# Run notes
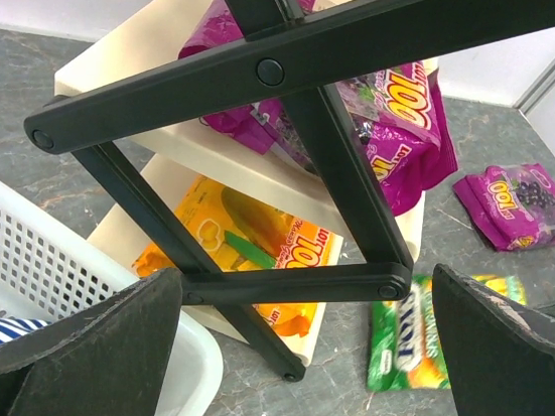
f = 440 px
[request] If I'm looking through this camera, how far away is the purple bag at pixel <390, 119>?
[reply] 0.237 meters
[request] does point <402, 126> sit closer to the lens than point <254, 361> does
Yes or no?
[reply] yes
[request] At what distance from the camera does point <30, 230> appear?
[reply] 0.347 meters
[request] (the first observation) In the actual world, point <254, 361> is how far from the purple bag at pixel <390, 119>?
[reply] 0.291 meters
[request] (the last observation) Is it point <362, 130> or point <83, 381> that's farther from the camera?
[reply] point <362, 130>
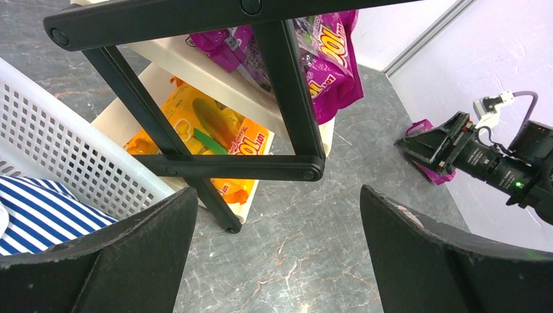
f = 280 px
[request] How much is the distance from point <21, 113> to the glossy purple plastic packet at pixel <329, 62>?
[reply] 0.320 meters
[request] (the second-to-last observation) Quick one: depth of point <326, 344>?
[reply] 0.462 meters
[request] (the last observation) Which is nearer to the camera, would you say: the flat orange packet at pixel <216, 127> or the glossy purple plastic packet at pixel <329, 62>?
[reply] the glossy purple plastic packet
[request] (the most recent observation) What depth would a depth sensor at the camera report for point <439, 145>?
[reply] 0.481 meters
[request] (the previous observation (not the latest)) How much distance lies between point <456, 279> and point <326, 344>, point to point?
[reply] 0.364 meters
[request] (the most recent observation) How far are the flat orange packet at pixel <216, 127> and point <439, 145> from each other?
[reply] 0.374 meters
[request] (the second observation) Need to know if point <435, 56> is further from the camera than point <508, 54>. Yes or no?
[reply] yes
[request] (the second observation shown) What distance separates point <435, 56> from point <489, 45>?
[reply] 0.151 meters
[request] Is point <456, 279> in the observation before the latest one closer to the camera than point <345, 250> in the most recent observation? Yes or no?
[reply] yes
